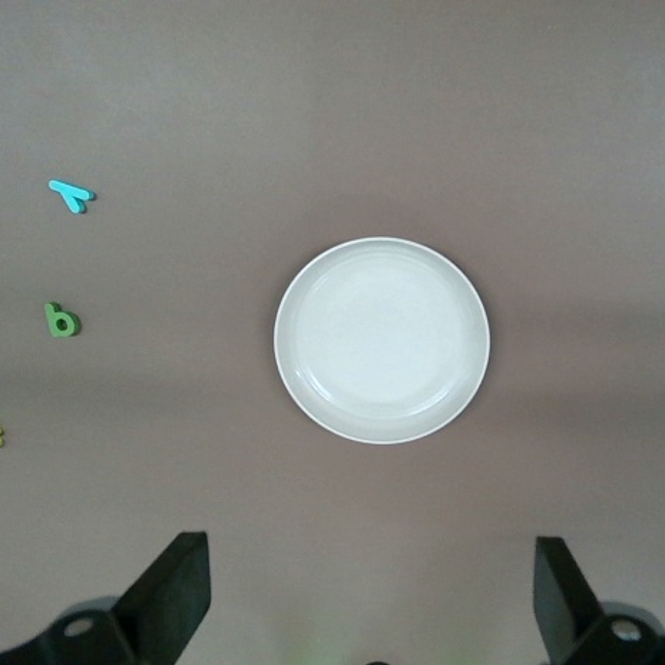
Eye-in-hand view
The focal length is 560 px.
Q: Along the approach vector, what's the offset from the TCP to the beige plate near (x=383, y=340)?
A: 371 millimetres
